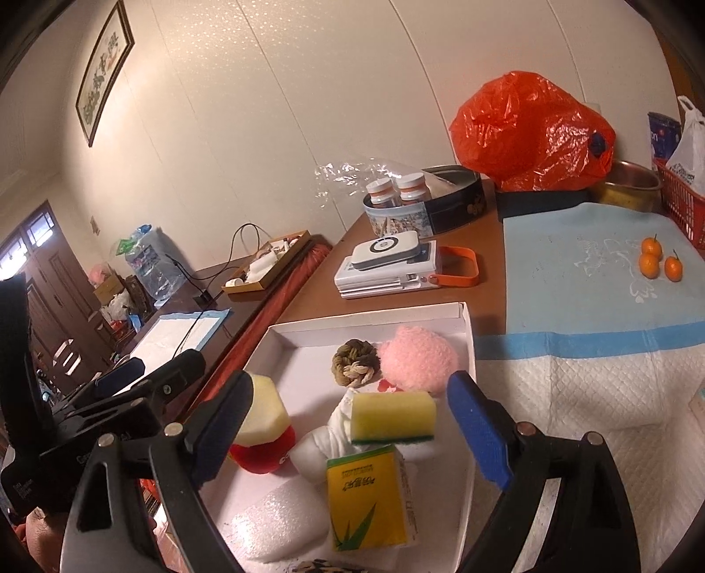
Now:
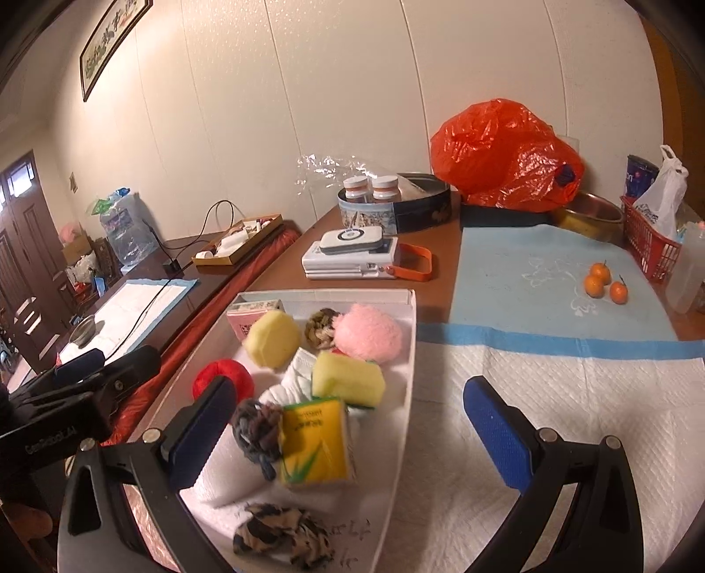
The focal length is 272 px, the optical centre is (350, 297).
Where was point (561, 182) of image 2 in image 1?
[594, 153]
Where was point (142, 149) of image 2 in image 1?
[156, 184]
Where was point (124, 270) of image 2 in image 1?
[157, 305]
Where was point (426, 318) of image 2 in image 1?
[481, 331]
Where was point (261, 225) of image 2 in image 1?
[289, 244]
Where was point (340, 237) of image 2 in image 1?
[373, 249]
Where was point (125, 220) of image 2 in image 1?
[151, 256]
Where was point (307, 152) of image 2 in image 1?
[323, 162]
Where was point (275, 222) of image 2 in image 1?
[302, 239]
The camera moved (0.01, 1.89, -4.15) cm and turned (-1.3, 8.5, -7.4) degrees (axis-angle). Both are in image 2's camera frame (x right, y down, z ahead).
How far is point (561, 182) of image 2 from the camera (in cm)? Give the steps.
In image 1: (594, 153)
Lens distortion: too large to triangulate
Estimated depth: about 33.5 cm
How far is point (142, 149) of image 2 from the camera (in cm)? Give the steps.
In image 1: (156, 184)
Lens distortion: too large to triangulate
Estimated depth: about 92.9 cm
